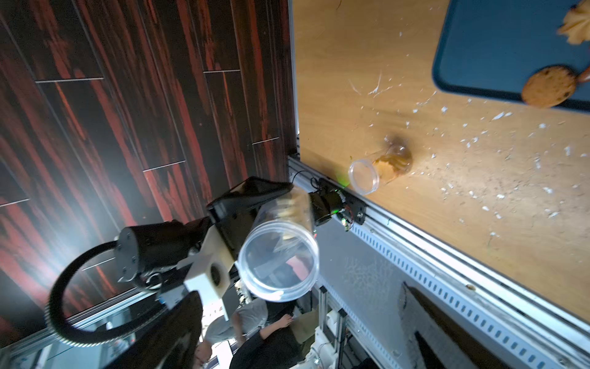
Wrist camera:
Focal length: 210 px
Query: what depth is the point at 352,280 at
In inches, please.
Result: About 28.2 in
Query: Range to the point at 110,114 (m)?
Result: About 0.518 m
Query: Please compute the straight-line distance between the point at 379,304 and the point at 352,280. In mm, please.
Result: About 108 mm
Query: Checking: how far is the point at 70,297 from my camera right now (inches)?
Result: About 23.9 in
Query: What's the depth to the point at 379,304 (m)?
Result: About 0.632 m
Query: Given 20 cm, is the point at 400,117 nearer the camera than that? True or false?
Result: False
